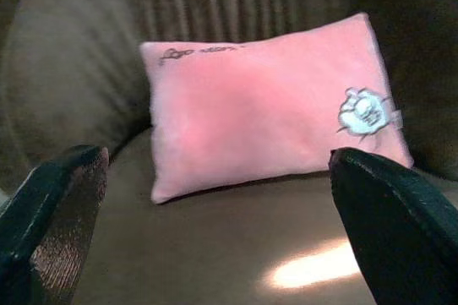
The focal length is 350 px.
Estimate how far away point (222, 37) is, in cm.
61.8
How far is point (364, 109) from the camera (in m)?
0.505
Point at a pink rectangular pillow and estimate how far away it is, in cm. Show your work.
Position in the image: (257, 108)
Edge pixels: (152, 123), (390, 88)
Apparent span = sqrt((390 - 152)^2 + (123 - 88)^2) = 241 px
Actual span ≈ 36.7 cm
Depth = focal length * actual span / apparent span = 350 * 36.7 / 241 = 53.3 cm
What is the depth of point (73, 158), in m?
0.083
